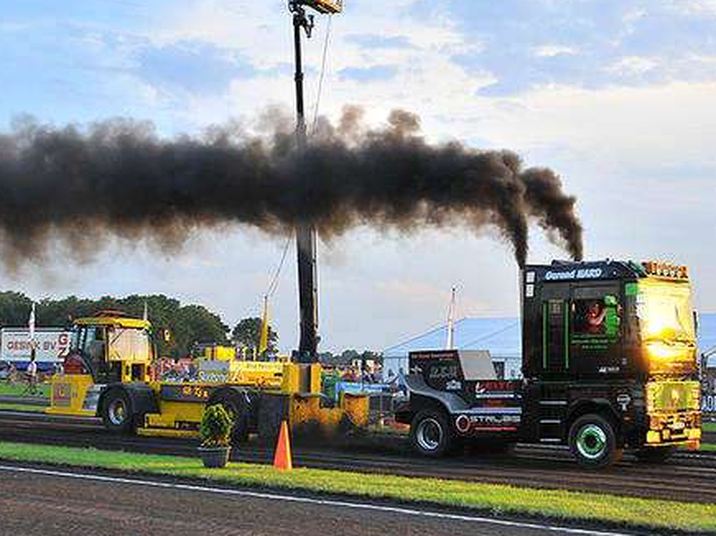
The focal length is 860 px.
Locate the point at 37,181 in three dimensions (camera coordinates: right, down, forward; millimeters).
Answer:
(-8823, -2366, 24146)

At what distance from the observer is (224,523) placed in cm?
944

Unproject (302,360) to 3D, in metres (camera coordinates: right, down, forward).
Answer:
(-1.63, 2.72, 25.14)

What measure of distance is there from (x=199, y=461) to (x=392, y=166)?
9680 mm

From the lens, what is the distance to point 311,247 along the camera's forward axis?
2652 centimetres

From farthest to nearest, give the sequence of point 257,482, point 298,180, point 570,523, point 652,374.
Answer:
point 298,180 → point 652,374 → point 257,482 → point 570,523

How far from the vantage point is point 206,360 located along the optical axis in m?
22.3

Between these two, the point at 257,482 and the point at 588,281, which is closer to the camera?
the point at 257,482

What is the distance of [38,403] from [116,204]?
17.5 metres

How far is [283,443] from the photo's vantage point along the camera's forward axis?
14.6m

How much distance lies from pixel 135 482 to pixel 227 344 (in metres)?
11.0

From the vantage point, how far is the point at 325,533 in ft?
29.4

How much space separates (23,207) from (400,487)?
634 inches

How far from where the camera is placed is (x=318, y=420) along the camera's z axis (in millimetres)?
20434

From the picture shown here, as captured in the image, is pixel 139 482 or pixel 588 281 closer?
pixel 139 482

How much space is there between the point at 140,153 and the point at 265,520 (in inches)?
668

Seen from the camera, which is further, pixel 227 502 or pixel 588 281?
pixel 588 281

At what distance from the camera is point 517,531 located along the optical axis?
9193 mm

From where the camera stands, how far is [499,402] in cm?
1697

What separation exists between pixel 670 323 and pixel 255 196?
41.9 feet

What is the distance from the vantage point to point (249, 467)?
48.0 feet

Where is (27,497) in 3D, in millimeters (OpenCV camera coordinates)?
(-4257, 2959, 11147)

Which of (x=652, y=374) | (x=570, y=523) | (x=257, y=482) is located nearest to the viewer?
(x=570, y=523)
